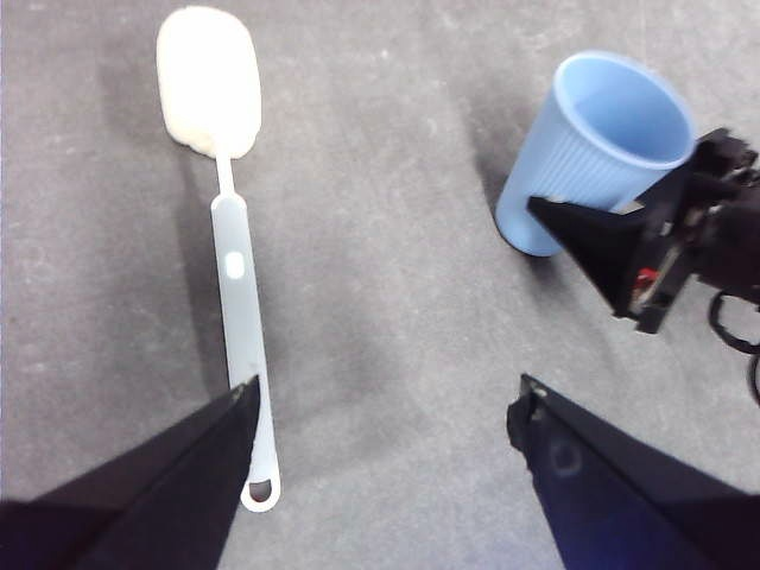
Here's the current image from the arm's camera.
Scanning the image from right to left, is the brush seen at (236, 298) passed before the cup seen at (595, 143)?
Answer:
No
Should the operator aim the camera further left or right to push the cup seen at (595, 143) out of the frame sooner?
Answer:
Left
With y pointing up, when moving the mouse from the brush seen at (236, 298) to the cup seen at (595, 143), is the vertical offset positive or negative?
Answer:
Positive
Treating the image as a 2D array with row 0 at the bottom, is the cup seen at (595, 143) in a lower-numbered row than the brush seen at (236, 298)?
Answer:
No
